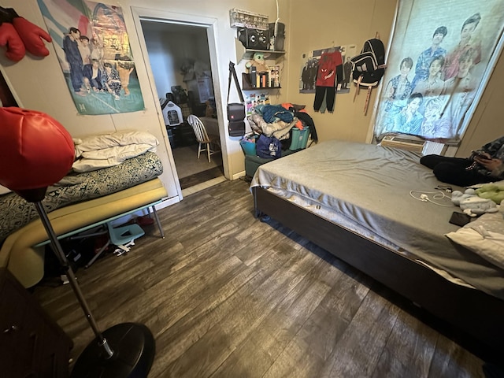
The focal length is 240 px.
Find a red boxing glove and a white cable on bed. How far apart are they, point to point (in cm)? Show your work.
Red boxing glove: at (32, 36), depth ~ 156.8 cm
White cable on bed: at (435, 197), depth ~ 151.7 cm
Offset in the image plane ~ 281.0 cm
Depth offset = 156.8 - 151.7 = 5.1 cm
Total distance = sqrt(offset in the image plane**2 + depth offset**2) = sqrt(281.0**2 + 5.1**2) = 281.0 cm
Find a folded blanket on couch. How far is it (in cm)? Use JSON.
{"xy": [111, 149], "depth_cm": 187.5}
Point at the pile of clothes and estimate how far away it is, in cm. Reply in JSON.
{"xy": [281, 121], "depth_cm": 278.0}
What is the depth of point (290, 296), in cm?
156.6
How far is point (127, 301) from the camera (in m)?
1.57
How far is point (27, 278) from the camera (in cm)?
146.9
